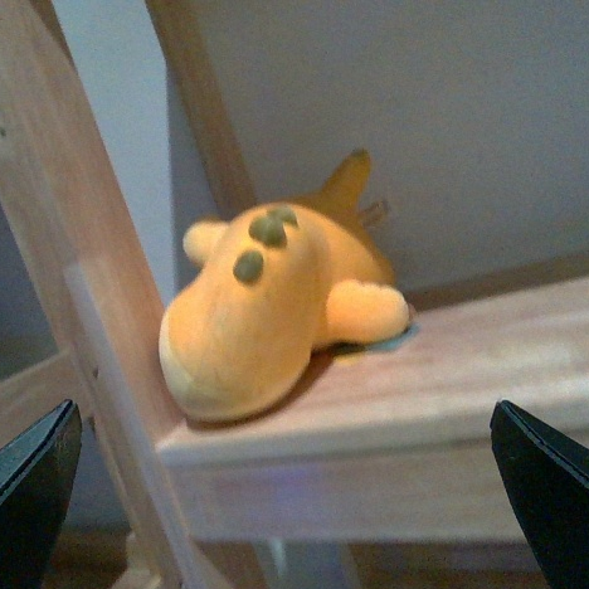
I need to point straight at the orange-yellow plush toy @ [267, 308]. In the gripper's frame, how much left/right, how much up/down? You'd move 0.7 centimetres right and 7.8 centimetres down.
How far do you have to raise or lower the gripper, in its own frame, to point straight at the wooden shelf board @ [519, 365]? You'd move 9.5 centimetres down.
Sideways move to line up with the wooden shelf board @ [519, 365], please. Should be 14.4 centimetres right.
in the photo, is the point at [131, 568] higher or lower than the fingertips The point at [131, 568] is lower in the photo.
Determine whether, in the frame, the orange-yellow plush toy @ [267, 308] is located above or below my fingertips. The orange-yellow plush toy @ [267, 308] appears above the fingertips in the frame.
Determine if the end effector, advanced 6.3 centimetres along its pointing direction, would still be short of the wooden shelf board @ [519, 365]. Yep.
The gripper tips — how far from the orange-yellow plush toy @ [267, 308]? 19.5 centimetres, roughly.
